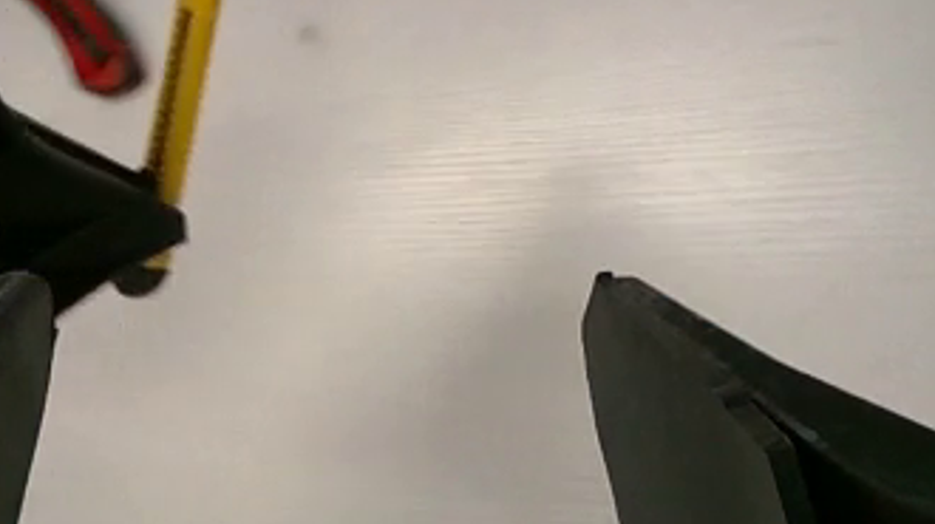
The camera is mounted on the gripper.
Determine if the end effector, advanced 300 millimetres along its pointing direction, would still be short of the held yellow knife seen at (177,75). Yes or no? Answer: no
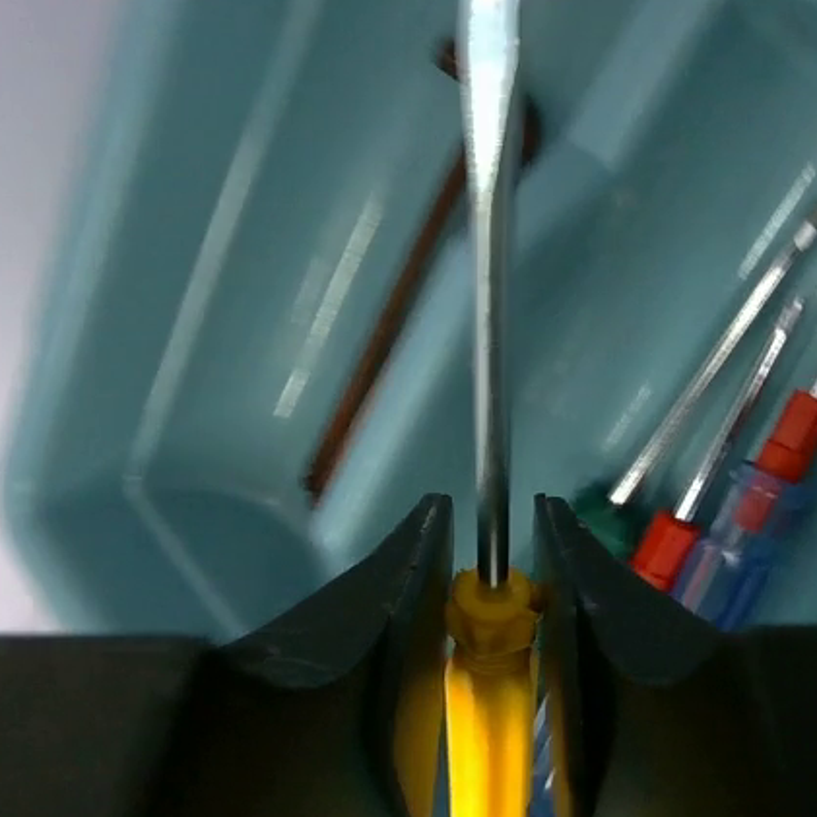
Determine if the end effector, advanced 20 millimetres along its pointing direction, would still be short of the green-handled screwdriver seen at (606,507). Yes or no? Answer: yes
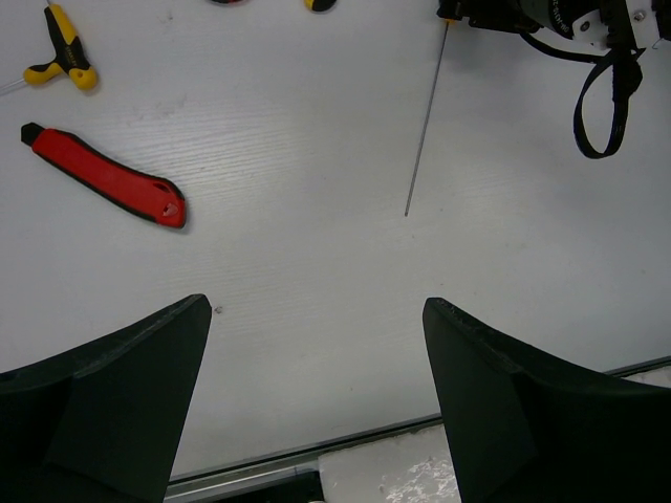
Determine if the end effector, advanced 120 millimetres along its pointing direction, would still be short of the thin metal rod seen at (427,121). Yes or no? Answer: yes
